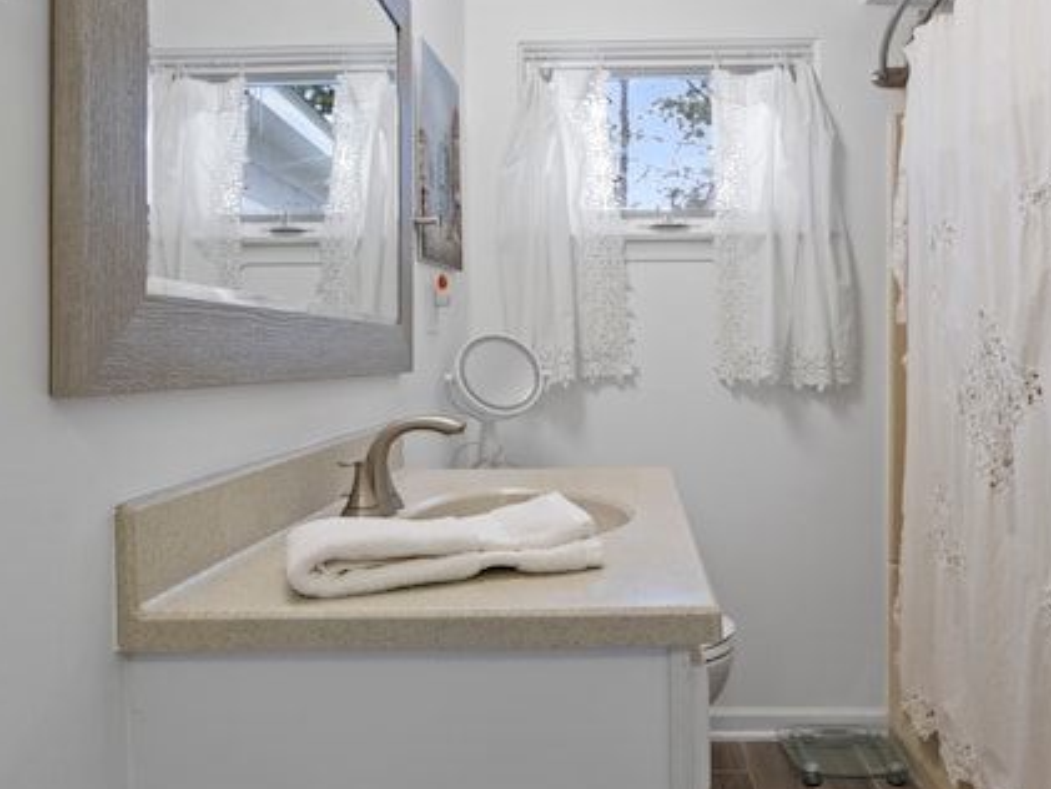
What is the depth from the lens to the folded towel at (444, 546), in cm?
95.8
